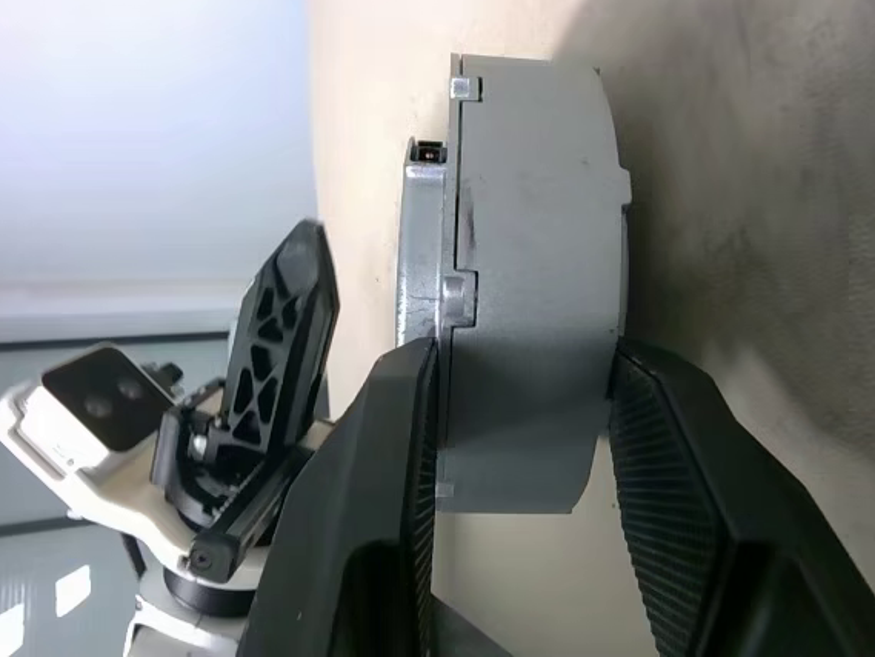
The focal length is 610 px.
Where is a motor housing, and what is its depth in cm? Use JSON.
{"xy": [532, 273], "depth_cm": 8.5}
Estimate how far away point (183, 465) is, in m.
0.19
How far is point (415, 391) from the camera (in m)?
0.07
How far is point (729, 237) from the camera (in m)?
0.10
